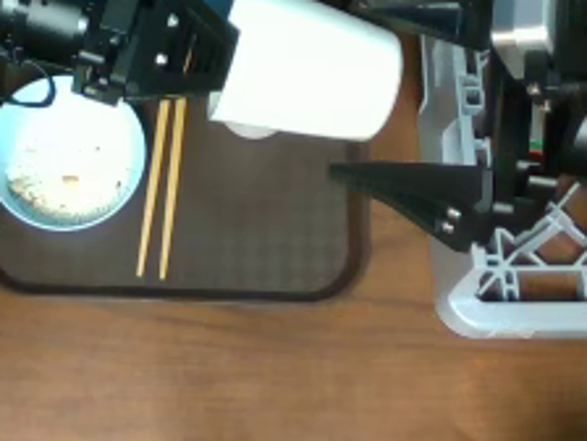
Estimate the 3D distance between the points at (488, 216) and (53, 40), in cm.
22.6
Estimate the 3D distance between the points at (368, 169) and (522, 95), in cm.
7.8
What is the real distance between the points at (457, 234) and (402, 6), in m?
0.12
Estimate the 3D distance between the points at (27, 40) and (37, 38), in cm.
0.6
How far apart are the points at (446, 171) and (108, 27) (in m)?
0.19
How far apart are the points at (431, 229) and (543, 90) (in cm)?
8.6
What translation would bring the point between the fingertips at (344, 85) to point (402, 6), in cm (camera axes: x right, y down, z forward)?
3.1, -4.0, 0.9
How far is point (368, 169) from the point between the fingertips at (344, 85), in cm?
5.3
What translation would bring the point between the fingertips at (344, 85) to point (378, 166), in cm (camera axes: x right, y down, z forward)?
0.9, 3.8, -3.8
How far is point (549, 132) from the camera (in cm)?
54.2
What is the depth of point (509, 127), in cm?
54.3
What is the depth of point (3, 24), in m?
0.61
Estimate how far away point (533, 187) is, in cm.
53.7
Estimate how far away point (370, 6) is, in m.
0.61
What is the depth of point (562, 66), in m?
0.56
